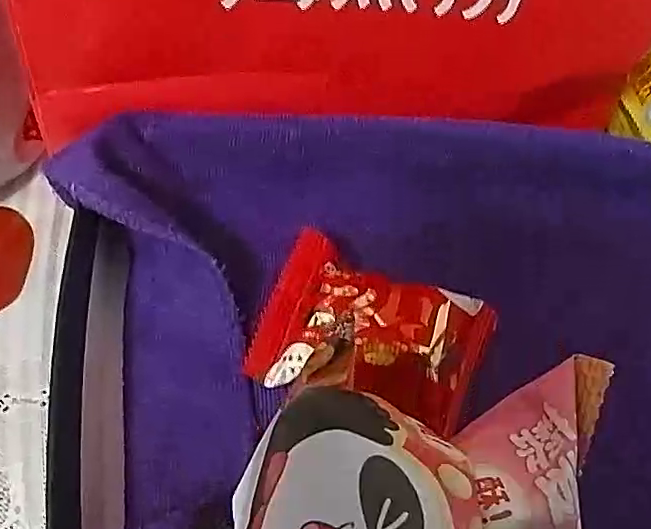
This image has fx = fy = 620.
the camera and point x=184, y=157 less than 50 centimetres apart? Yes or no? yes
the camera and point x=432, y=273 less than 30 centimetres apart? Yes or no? yes
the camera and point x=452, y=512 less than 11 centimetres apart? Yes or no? yes
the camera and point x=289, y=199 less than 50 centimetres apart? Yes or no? yes
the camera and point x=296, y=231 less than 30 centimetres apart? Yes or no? yes
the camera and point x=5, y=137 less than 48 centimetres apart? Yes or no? yes
